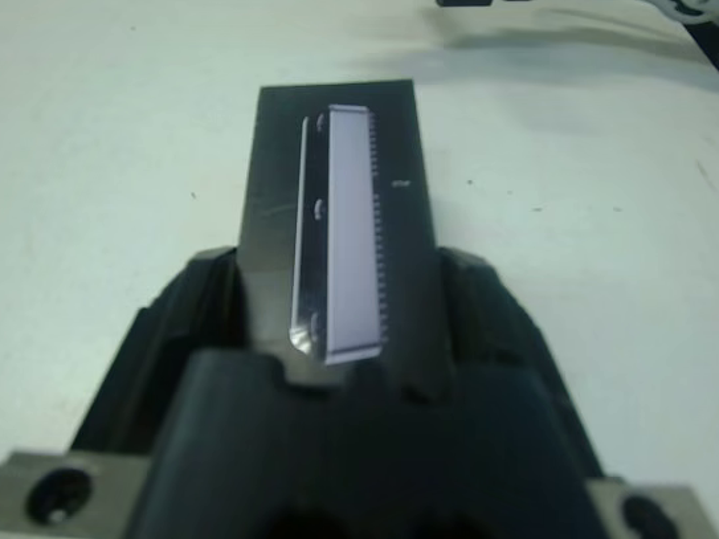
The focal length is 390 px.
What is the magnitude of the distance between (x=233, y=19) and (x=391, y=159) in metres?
0.21

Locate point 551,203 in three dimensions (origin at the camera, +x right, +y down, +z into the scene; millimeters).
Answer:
(87, -30, 185)

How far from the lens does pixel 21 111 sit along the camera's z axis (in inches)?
7.48

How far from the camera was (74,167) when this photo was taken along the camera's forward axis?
172 mm

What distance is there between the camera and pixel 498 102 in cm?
22.7

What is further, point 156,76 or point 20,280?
point 156,76

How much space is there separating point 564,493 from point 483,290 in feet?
0.16

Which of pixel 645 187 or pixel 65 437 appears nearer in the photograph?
pixel 65 437

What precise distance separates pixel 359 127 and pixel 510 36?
205 millimetres

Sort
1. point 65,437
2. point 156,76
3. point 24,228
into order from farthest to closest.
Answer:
point 156,76
point 24,228
point 65,437

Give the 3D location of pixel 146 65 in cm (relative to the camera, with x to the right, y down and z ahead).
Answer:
(-12.2, -11.7, 22.2)

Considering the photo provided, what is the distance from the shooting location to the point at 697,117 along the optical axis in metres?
0.23

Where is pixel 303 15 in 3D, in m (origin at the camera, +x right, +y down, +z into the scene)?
(-0.038, -0.170, 0.268)

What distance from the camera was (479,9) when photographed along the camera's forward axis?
0.953 feet

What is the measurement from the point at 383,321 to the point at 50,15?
31.3 centimetres

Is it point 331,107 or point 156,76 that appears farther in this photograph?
point 156,76

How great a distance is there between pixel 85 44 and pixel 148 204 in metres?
0.15

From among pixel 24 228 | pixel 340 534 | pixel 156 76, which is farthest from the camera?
pixel 156 76

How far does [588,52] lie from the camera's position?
0.27 m

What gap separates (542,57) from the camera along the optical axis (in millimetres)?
258

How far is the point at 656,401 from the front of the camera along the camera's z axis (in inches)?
5.31

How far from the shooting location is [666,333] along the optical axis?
0.15m

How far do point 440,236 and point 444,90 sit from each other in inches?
4.23
